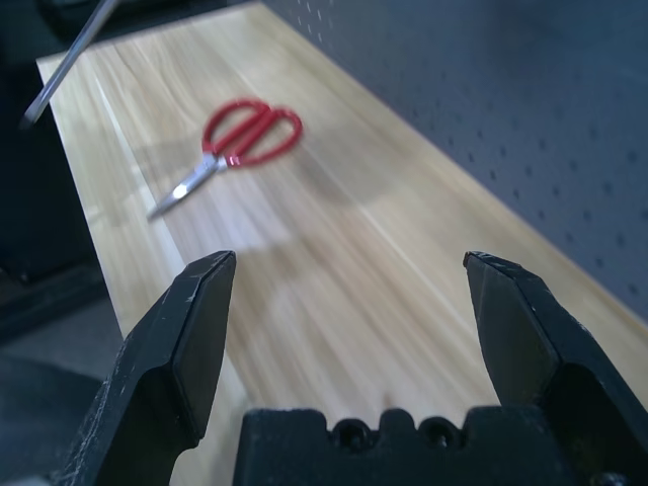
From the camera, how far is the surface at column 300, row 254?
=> 11.3 inches.
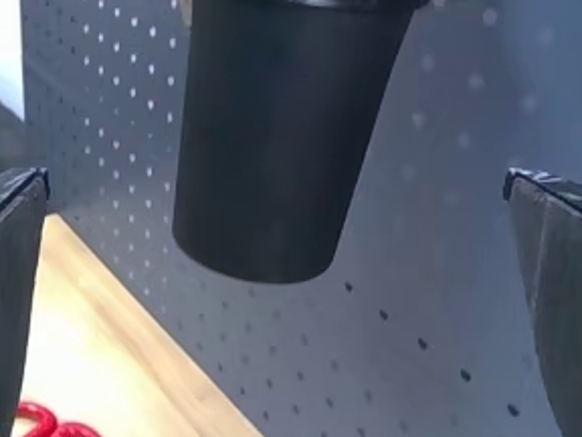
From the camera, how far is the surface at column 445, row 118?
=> 12.2 inches.
